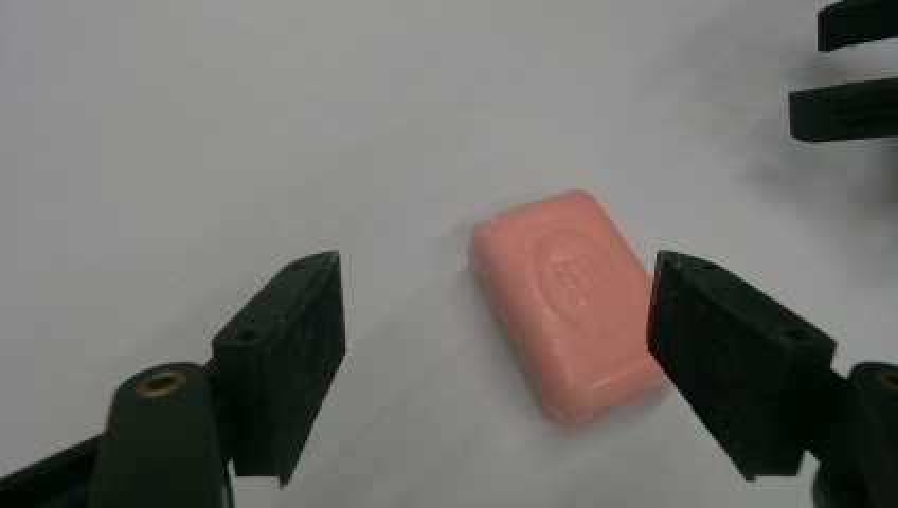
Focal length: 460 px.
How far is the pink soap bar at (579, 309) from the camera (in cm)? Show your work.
True size ≈ 7.4 cm
Edges: (528, 206), (624, 399)
Apparent size = sqrt((624 - 528)^2 + (399 - 206)^2) = 216 px
Distance = focal length * true size / apparent size = 460 * 7.4 / 216 = 15.8 cm
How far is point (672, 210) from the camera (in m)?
0.21
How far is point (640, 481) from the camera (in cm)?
15.2
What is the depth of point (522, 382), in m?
0.17
